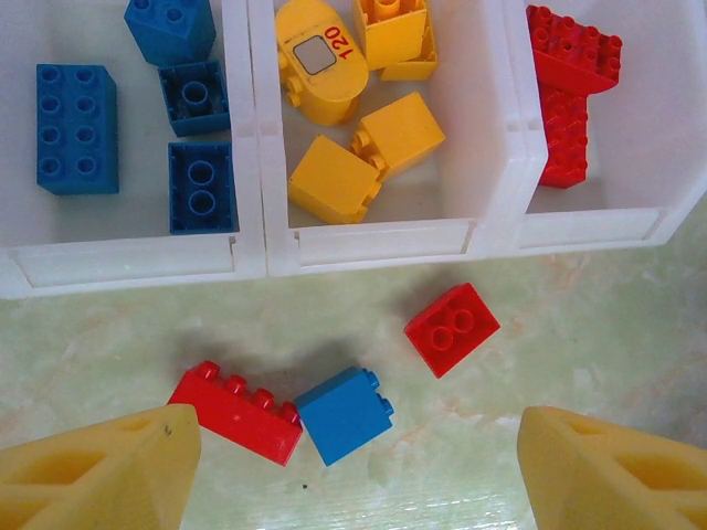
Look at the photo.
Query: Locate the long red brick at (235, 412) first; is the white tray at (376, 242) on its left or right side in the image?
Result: Right.
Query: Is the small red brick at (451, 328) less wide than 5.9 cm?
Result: Yes.
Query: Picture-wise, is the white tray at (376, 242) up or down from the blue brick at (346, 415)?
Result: Up.
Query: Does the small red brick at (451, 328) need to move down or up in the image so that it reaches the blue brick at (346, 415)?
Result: Down.
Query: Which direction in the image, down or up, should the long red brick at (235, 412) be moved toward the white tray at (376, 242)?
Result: Up.
